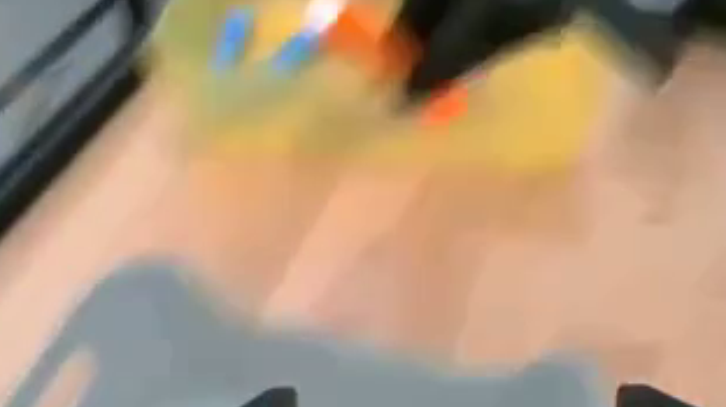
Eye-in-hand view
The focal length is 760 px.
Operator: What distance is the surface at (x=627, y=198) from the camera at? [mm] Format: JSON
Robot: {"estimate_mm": 416}
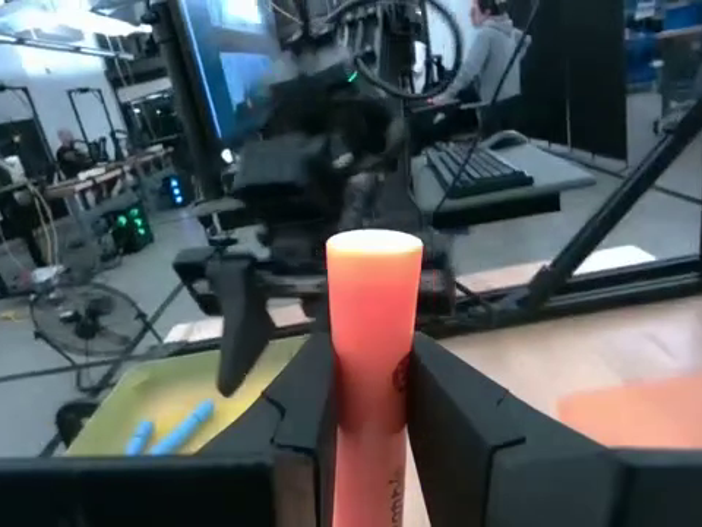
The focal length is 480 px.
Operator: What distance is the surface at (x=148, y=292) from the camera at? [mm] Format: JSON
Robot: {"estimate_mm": 3406}
